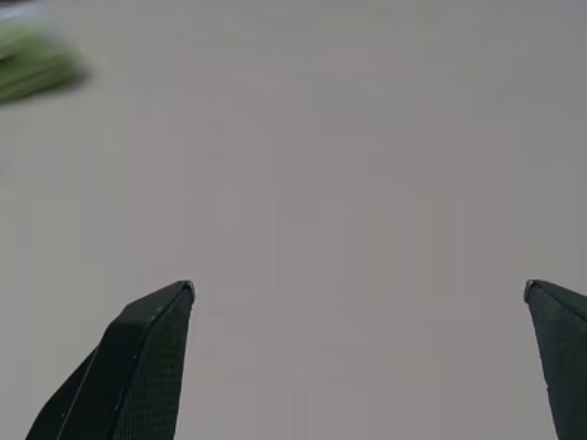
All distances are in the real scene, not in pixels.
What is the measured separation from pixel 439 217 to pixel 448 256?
2.5 centimetres

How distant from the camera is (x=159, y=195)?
1.024ft

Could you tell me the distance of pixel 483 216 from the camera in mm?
277

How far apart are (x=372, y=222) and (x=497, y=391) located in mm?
101

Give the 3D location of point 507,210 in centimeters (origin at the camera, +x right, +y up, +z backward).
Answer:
(10.2, 0.4, -27.9)

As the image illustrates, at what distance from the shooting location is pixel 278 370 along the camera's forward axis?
0.229 metres

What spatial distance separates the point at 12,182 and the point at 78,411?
284mm

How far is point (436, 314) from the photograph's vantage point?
0.240m

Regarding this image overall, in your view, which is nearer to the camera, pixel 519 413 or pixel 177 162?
pixel 519 413

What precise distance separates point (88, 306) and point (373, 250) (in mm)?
130

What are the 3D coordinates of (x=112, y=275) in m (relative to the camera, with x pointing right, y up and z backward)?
(-0.084, -0.026, -0.272)

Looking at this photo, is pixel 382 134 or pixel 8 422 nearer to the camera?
pixel 8 422

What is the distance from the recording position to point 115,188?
1.050 feet

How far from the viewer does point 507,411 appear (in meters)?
0.207

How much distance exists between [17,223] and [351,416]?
0.201m

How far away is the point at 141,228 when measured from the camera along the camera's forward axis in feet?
0.963

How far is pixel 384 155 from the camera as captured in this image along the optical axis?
322 millimetres

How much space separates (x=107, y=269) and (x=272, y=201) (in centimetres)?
8.7

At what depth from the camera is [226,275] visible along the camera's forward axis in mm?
266

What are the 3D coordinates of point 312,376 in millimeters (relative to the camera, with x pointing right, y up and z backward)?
(8, -62, -225)

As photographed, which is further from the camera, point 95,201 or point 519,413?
point 95,201
